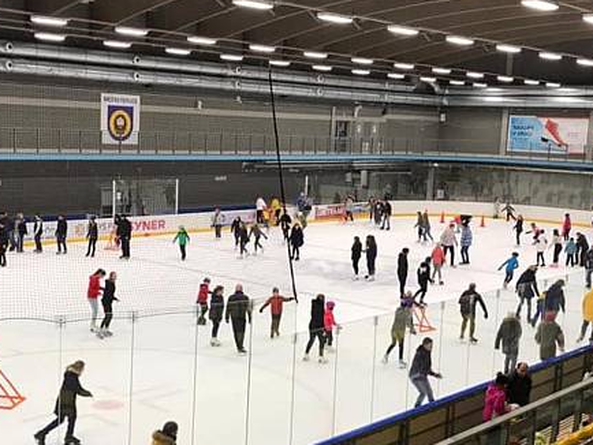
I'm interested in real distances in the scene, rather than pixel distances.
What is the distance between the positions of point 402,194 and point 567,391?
37637 millimetres

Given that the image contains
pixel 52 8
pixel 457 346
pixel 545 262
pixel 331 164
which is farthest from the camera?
pixel 331 164

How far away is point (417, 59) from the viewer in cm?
3700

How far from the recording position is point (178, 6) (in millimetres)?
24875

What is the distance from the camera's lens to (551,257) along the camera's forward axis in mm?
29773

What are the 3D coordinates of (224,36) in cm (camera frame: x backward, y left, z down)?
(-2761, 220, -567)

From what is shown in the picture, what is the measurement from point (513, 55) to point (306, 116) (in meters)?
10.2

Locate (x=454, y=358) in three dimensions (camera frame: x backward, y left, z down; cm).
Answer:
(-1345, -234, 203)

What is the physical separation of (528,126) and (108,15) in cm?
2971

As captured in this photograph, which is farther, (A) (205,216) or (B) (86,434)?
(A) (205,216)

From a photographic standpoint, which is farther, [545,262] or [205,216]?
[205,216]

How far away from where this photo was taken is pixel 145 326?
11453mm

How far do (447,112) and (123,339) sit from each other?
42.6 metres

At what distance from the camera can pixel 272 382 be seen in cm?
1119

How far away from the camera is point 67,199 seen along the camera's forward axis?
3179 cm

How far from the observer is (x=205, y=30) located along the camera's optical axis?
89.5 feet

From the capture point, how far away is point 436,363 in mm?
13073

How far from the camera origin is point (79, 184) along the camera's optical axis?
105 ft

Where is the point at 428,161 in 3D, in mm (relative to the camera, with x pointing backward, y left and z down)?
(-48789, -7016, -3225)

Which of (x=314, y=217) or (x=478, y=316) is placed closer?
(x=478, y=316)

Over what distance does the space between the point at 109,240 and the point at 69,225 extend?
1.61m

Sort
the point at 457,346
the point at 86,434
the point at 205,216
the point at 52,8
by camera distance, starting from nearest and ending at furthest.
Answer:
the point at 86,434 → the point at 457,346 → the point at 52,8 → the point at 205,216

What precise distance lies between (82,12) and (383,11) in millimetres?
7937
